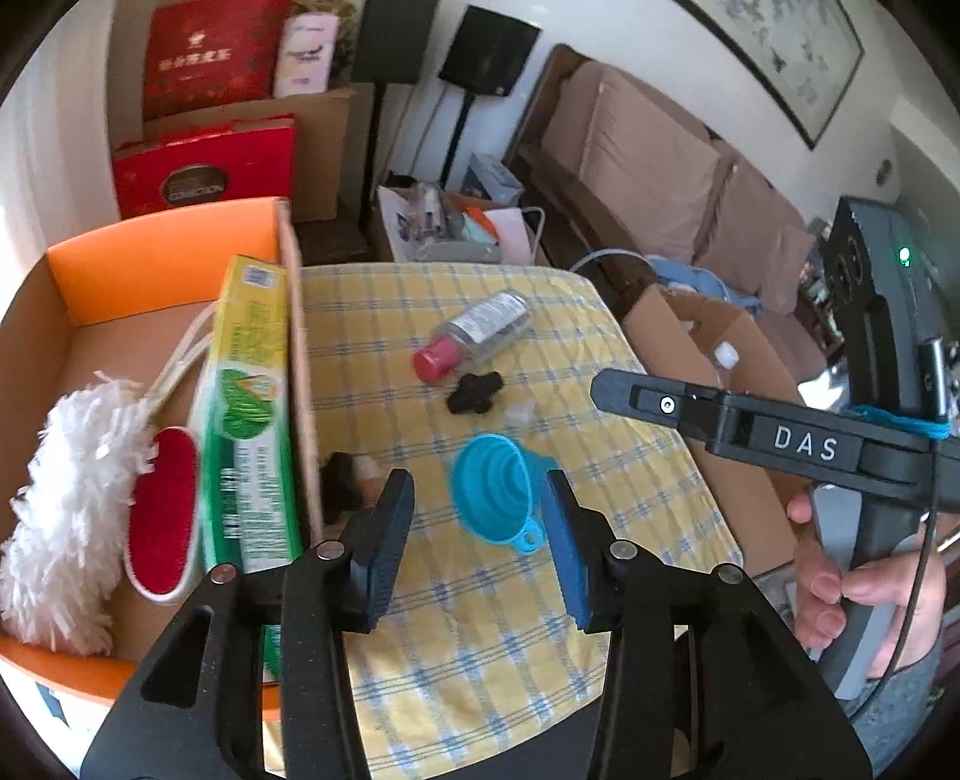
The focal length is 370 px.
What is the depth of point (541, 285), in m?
0.404
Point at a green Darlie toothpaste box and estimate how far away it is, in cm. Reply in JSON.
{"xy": [251, 531], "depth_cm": 12.6}
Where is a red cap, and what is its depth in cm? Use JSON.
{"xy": [441, 356], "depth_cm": 26.6}
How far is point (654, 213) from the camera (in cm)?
87.5
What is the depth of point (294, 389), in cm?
18.2
